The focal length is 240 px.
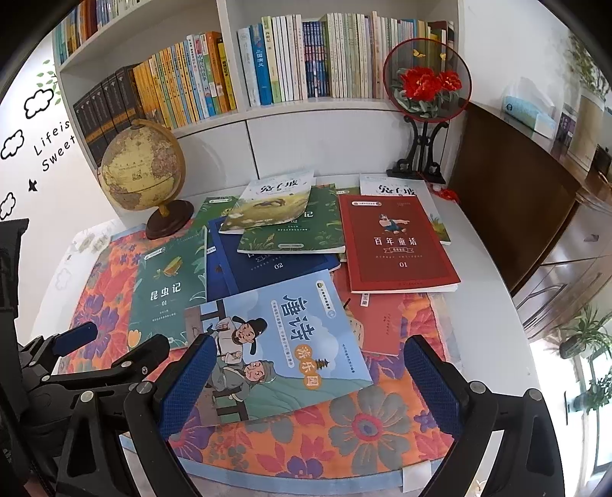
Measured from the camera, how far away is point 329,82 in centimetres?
38.7

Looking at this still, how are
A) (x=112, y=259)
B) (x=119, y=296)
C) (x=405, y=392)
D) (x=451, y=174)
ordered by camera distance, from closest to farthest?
(x=405, y=392)
(x=119, y=296)
(x=112, y=259)
(x=451, y=174)

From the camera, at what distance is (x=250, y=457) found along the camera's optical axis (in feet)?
0.622

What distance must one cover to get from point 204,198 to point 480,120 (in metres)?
0.664

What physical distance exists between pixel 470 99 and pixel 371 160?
0.961 ft

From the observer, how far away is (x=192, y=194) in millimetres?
532

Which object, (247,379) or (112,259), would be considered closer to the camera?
(247,379)

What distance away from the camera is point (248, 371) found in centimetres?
24.5

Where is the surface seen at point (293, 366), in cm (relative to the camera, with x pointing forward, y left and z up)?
(24.7, 1.5, -10.7)

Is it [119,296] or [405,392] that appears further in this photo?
[119,296]

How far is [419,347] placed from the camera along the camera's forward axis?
95 mm

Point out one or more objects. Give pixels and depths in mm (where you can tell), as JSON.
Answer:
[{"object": "light blue picture book", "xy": [275, 344], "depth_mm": 261}, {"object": "black stand", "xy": [417, 173], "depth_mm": 488}, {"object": "globe", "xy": [142, 168], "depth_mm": 302}, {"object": "brown cabinet", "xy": [536, 214]}, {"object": "red book", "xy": [394, 245], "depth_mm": 335}]

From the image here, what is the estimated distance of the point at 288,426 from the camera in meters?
0.213

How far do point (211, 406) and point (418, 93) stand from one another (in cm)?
60.7

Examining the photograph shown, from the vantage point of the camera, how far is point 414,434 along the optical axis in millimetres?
192

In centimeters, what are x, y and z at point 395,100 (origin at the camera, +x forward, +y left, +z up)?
(35.2, -17.2, 33.3)

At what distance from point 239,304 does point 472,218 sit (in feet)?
1.600

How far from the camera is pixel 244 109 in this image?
382 mm
